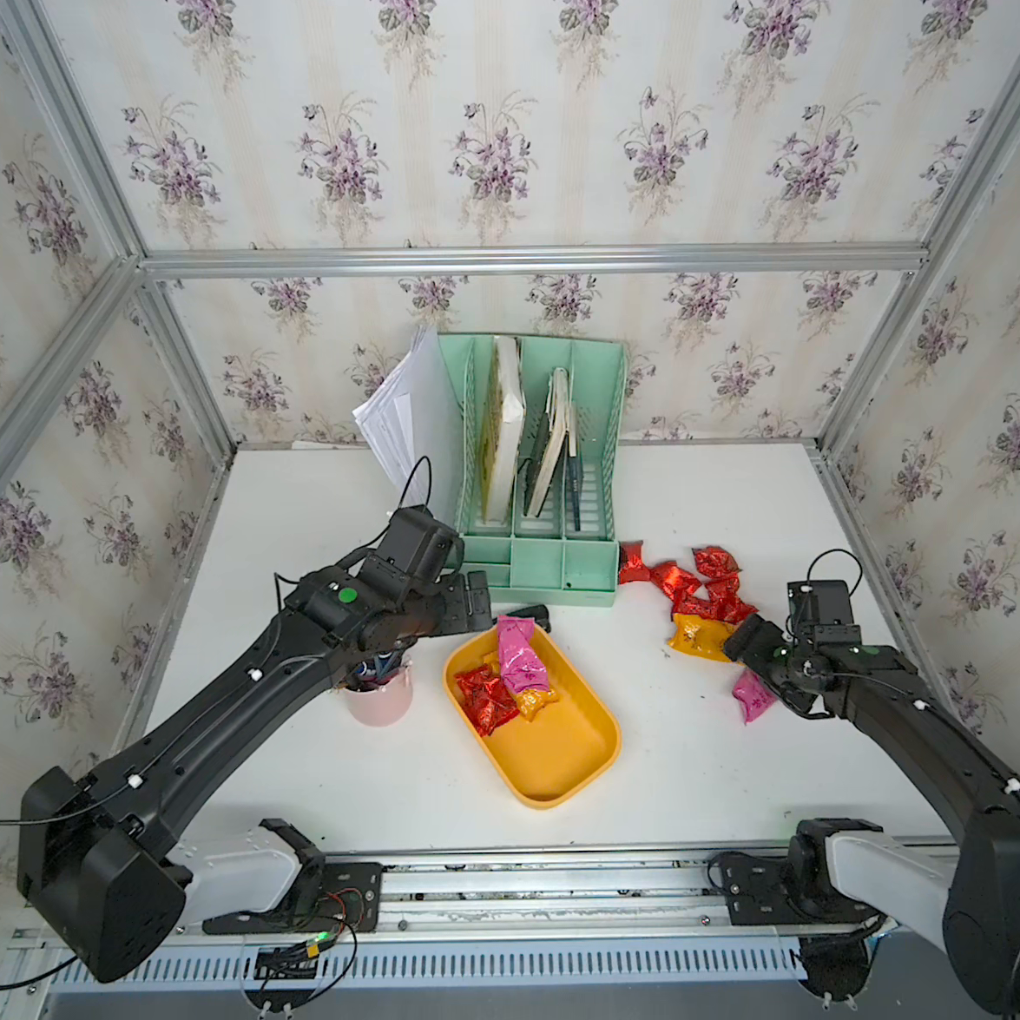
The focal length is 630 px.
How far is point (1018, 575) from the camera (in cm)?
85.3
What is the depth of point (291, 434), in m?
1.25
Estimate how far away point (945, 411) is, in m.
0.99
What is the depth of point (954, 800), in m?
0.47
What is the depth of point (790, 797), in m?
0.82
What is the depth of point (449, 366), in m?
1.06
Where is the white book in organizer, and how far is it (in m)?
(506, 403), 0.909 m
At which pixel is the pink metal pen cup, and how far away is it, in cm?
(379, 702), 88.3 cm
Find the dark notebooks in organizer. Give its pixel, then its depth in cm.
(555, 441), 97.8 cm
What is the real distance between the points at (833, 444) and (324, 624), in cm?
111.2
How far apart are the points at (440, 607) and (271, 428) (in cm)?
73.4
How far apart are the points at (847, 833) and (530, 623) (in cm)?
43.4
